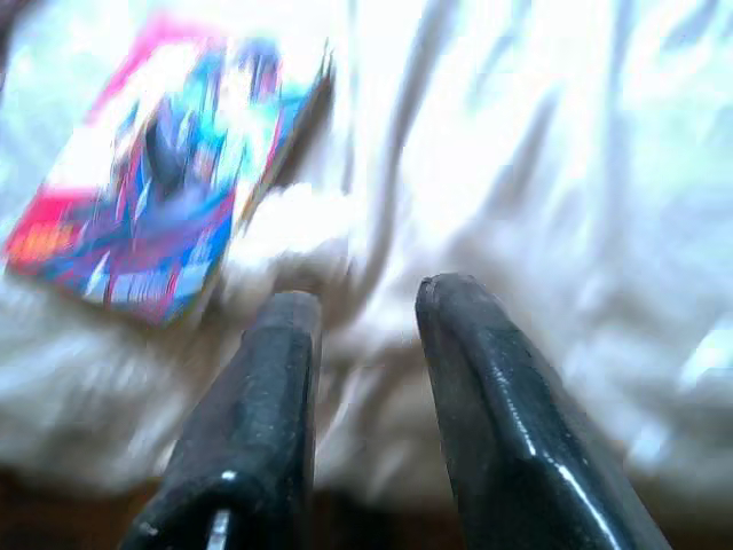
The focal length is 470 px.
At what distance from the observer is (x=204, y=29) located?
1.084 feet

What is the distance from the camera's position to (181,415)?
0.278 m

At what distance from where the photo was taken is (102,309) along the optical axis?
28.2cm

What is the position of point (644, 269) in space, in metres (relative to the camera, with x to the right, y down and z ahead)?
(0.164, -0.001, 0.265)

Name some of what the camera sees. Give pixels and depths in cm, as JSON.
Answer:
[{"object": "small white wad", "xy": [293, 234], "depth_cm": 26.1}]

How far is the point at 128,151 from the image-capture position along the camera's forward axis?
30.2 centimetres

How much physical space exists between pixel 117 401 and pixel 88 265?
85 millimetres

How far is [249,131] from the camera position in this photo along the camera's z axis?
0.951ft

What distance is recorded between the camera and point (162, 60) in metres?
0.325

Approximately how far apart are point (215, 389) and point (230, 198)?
0.740 ft

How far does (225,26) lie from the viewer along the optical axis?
32.9 cm

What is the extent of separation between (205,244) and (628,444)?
0.862 ft

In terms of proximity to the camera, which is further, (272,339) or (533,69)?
(533,69)

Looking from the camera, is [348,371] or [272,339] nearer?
[272,339]

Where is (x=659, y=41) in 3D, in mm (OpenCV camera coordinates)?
(201, -156, 307)

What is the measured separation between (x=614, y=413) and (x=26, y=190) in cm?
39.2

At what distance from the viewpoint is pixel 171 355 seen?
276 millimetres

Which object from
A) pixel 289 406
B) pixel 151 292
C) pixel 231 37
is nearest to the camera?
pixel 289 406
